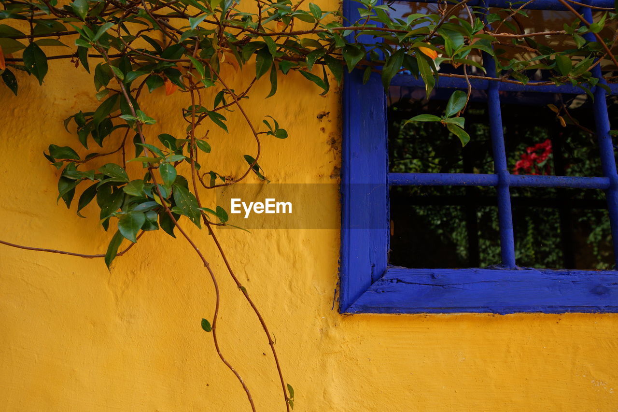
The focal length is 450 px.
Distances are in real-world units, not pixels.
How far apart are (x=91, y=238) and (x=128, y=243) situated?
0.09 meters

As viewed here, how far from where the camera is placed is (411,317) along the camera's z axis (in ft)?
3.66

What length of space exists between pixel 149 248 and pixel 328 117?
564 millimetres

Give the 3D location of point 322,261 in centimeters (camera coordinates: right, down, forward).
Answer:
(3, 14, 114)

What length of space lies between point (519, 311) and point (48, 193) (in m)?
1.20

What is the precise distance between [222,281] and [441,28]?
30.7 inches

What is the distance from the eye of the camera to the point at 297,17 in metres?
1.03

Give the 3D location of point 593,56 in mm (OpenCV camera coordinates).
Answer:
(759, -399, 1206)

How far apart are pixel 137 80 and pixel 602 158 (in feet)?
4.14

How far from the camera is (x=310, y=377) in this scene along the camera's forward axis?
110 centimetres

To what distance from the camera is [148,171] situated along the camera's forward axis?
38.1 inches

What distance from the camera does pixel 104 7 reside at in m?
0.98

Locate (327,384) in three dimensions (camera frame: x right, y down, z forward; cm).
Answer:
(5, 43, 110)

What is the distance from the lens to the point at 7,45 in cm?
102

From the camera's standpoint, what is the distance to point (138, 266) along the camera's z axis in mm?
1125

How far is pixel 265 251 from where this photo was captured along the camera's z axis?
1147 mm

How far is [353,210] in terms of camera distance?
112cm

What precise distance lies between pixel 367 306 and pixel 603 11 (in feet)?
3.89
